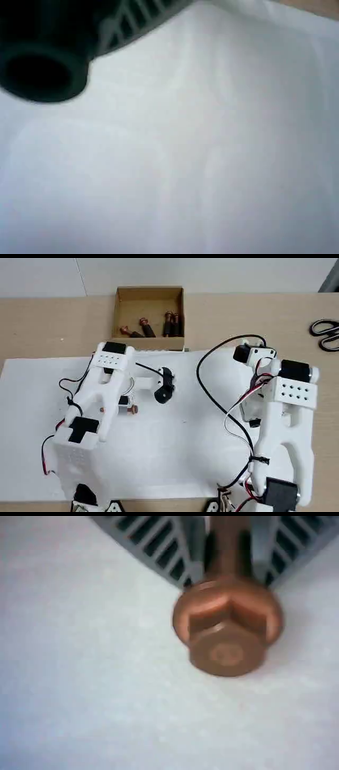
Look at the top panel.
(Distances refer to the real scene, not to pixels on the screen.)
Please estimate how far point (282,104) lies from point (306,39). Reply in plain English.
My estimate is 5.1 centimeters.
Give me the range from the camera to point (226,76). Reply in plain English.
Roughly 19.1 centimeters.
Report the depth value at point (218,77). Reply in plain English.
Point (218,77) sits about 19.1 centimeters away.
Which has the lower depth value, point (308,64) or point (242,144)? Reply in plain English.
Point (308,64) is nearer the lens.
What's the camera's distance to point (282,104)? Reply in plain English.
19.9 centimeters.
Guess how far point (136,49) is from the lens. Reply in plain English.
About 18.4 centimeters.
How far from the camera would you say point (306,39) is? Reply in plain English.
Its depth is about 17.7 centimeters.
